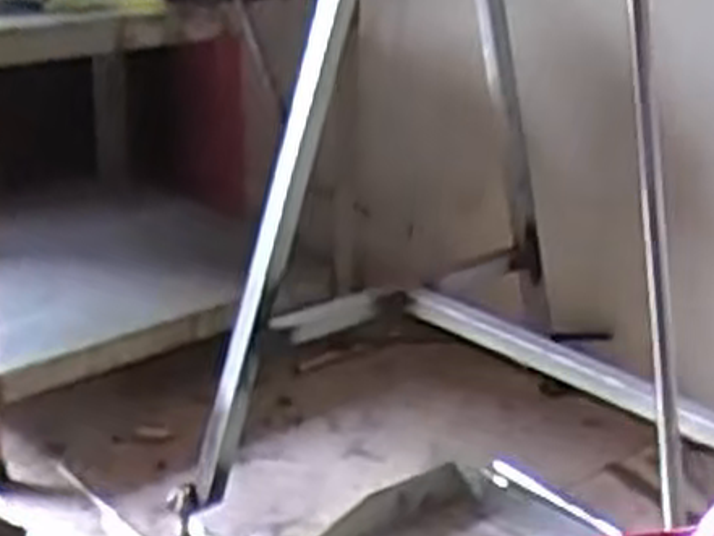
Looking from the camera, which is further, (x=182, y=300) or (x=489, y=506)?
(x=182, y=300)

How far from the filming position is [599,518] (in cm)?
141.5

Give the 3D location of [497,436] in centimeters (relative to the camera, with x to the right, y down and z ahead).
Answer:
(18.7, 22.3, 161.4)

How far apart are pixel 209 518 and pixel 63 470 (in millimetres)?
260

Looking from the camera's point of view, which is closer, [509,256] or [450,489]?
[450,489]

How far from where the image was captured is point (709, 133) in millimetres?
1361

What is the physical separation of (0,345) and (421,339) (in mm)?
577

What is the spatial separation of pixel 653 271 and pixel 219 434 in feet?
1.824

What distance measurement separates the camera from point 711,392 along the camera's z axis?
1.617 metres

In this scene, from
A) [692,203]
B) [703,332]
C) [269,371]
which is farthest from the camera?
[269,371]

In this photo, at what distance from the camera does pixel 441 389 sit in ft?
5.450

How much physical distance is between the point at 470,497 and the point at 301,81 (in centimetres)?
65.3

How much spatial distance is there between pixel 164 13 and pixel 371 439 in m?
0.590

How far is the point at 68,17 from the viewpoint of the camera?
57.70 inches

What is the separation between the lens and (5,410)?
151.1cm

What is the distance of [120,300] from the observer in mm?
1648

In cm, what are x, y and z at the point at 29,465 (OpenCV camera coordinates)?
(-39.1, 23.8, 151.3)

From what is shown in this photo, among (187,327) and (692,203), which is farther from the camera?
(187,327)

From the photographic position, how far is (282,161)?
1.856 meters

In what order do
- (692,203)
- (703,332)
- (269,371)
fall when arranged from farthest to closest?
(269,371), (703,332), (692,203)

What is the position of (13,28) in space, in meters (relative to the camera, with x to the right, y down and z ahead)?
(-0.387, -0.272, 1.427)

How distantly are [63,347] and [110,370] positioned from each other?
0.070 metres

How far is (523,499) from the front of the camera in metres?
1.424
